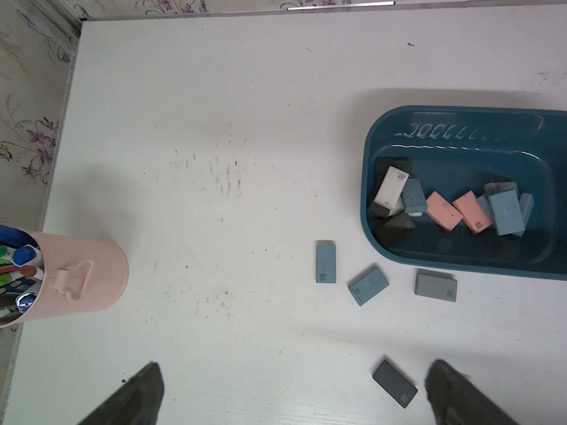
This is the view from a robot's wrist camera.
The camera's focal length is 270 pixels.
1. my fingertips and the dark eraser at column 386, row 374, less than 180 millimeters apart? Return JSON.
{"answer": false}
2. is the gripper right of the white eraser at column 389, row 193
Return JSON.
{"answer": false}
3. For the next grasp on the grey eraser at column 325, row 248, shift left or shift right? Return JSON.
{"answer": "right"}
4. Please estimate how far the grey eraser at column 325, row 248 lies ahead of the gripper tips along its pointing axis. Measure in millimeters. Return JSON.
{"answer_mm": 227}
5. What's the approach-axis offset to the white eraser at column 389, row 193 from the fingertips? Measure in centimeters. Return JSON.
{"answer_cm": 23.6}
